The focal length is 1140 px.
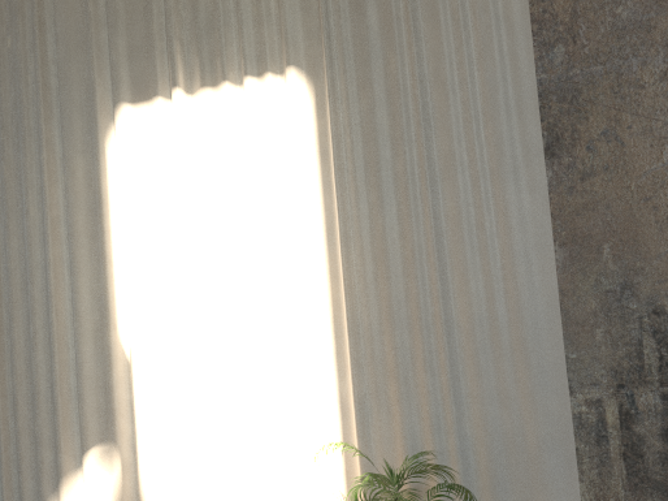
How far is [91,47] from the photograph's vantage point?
10013 millimetres

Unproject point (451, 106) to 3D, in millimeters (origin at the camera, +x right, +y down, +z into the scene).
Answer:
(881, -1073, 8734)

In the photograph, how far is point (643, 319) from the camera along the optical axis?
8.17 meters

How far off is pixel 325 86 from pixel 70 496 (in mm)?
4039

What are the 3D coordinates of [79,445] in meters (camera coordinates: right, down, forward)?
(-2.19, 1.68, 9.69)

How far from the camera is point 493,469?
8.26m

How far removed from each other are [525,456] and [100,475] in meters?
3.62

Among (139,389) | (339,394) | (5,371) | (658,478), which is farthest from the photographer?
(5,371)

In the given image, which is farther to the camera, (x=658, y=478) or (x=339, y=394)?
(x=339, y=394)

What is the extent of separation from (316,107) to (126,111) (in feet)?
5.68

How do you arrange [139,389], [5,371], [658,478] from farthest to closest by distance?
[5,371]
[139,389]
[658,478]

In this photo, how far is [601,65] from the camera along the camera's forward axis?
28.0ft

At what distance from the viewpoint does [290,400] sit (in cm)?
892

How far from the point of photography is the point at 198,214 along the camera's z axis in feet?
31.1

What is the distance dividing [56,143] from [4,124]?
0.55 m

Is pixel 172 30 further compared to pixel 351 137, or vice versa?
pixel 172 30

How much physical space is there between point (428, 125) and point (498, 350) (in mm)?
1801

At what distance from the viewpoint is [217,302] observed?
929 cm

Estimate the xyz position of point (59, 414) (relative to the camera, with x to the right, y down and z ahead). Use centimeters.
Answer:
(-236, 140, 967)

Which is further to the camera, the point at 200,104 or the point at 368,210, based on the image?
the point at 200,104

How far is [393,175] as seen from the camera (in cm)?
886

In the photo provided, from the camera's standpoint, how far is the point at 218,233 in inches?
368

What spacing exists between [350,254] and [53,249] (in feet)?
9.06
